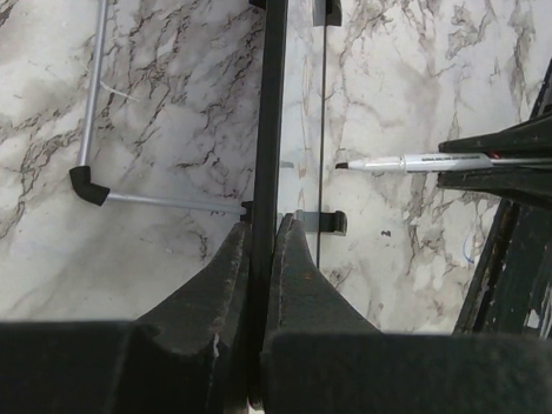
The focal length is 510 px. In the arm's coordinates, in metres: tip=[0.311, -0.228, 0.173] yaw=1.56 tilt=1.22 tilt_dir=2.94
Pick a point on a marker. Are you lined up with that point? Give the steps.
Marker: pixel (441, 161)
Where the gripper would land, going straight down: (140, 276)
Offset right in the image ≈ 0.124 m
Offset up in the image ≈ 0.054 m
Image right, in the arm's axes = (cos(yaw), sin(yaw)) = (cos(1.56), sin(1.56)) = (0.011, 1.000)
Image up, in the arm's axes = (-sin(yaw), cos(yaw)) = (-1.000, 0.011)
Move = offset right * image right + offset up * image up = 0.124 * (0.011, 1.000) + 0.054 * (-1.000, 0.011) = (-0.053, 0.125) m
Goal = tip + move = (0.311, -0.228) + (-0.053, 0.125) = (0.258, -0.103) m
Length of the move = sqrt((-0.053)^2 + 0.125^2) = 0.136 m
Lined up (within 0.02 m)? 0.136 >= 0.02, so no
